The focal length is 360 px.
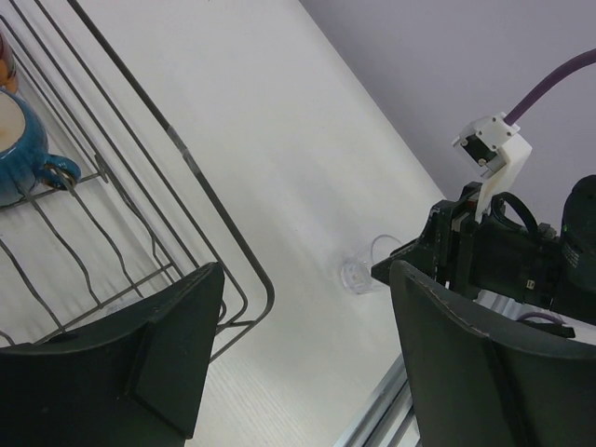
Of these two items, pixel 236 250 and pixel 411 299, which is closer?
pixel 411 299

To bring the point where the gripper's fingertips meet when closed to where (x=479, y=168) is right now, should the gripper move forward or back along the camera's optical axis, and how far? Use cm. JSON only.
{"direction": "forward", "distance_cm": 12.2}

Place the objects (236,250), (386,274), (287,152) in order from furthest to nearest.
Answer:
1. (287,152)
2. (236,250)
3. (386,274)

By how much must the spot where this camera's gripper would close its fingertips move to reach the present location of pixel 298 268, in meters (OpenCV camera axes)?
(-0.006, 0.035, 0.292)

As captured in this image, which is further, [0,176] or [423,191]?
[423,191]

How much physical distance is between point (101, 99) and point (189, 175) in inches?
4.90

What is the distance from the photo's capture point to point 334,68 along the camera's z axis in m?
0.654

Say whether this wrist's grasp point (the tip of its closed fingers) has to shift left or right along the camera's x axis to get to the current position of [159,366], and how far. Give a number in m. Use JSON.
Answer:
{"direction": "left", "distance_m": 0.036}

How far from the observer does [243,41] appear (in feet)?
1.822

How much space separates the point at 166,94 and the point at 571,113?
569mm

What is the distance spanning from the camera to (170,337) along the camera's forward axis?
95 mm

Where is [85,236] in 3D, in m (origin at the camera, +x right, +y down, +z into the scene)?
(-0.201, 0.011, 0.334)

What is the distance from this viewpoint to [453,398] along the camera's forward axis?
3.32 inches

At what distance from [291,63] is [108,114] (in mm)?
312

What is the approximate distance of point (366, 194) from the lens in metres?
0.560

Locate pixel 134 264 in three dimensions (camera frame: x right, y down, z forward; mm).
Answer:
(-161, 38, 346)

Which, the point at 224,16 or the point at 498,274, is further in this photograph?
the point at 224,16

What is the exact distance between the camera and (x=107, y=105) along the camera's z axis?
39.7 centimetres

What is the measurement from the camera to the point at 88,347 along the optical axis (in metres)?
0.064

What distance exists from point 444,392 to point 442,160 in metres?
0.658

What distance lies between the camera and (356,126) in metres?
0.615

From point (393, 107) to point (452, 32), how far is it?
6.33 inches

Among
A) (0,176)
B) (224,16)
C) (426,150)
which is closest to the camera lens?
(0,176)

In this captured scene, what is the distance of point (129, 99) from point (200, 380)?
0.390 m

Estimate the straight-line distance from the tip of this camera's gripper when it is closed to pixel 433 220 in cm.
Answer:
17.9

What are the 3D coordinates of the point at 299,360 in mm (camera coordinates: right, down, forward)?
(-4, 148, 393)

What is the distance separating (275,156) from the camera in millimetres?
493
